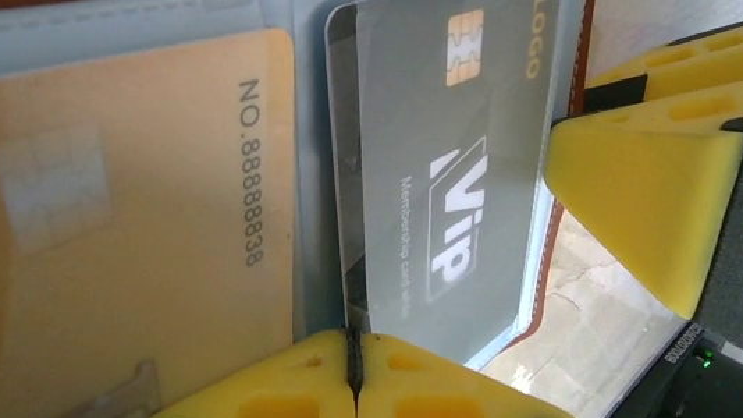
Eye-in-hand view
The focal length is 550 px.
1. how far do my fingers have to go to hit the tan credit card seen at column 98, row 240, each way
Move 0.027 m left, 0.041 m up and 0.022 m back.
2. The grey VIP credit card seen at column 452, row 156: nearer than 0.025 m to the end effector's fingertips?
No
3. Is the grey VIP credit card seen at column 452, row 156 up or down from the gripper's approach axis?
To aim directly at the grey VIP credit card seen at column 452, row 156, the end effector must shift, in its own frame, up.
